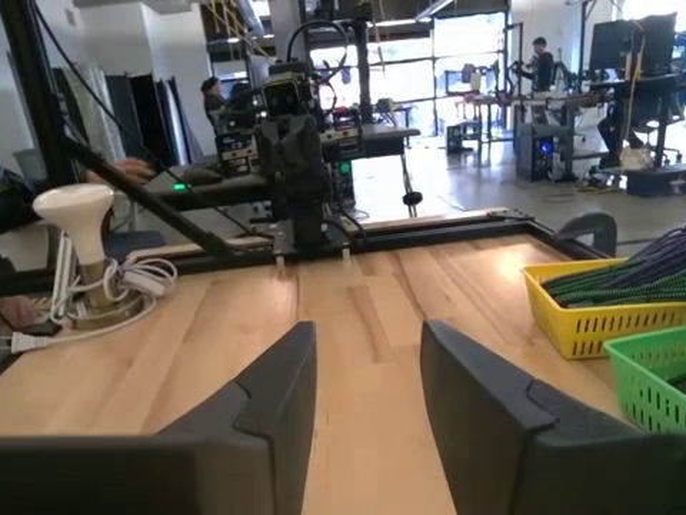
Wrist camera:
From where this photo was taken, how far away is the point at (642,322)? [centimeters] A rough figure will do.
40
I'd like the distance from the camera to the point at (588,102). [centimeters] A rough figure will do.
419
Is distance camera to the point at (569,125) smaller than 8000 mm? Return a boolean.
True
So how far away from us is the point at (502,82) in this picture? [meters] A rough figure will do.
4.81
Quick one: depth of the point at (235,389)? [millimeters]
70
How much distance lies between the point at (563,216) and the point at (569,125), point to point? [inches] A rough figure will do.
54
